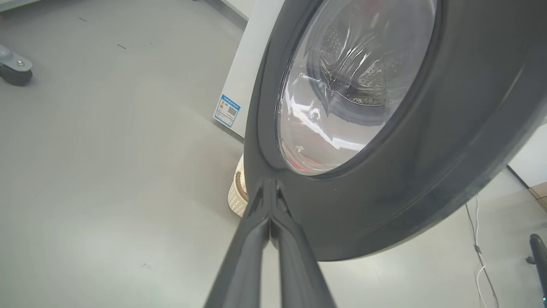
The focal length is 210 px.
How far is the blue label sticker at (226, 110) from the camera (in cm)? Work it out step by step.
True span ≈ 6.2 cm
Endpoints: (217, 106), (236, 115)
Span in the image = √((236 − 217)² + (115 − 106)²) = 21 px
Depth = focal length × true span ÷ span in the image = 210 × 6.2 ÷ 21 = 62.0 cm
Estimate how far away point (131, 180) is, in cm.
42.5
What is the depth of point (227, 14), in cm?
90.4
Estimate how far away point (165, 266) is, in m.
0.394
